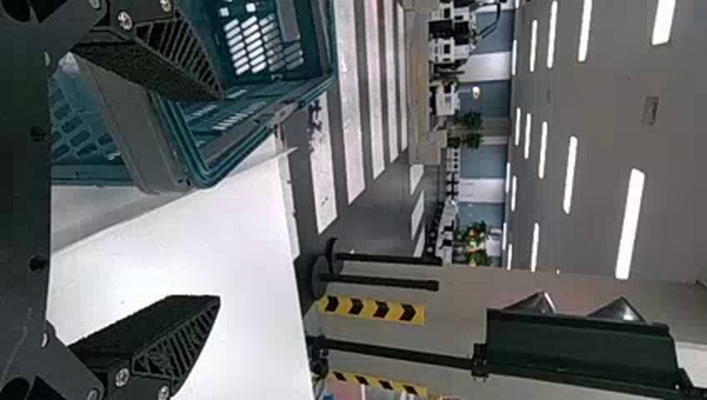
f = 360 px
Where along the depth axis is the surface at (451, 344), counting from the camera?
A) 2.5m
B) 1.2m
A) 2.5m

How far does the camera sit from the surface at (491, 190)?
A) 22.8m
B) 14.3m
B) 14.3m

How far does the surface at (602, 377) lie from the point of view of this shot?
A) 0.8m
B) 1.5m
B) 1.5m

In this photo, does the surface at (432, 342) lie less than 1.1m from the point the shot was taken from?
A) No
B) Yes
A) No

